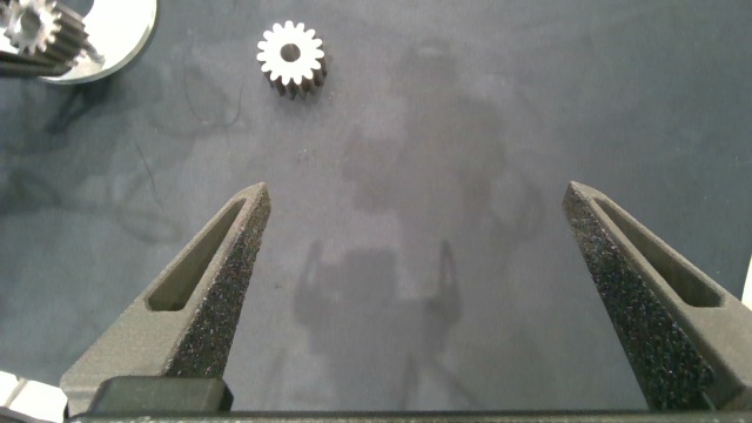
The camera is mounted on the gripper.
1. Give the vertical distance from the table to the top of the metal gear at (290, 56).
3.0 centimeters
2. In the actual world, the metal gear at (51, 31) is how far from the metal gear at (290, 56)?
15.2 centimeters
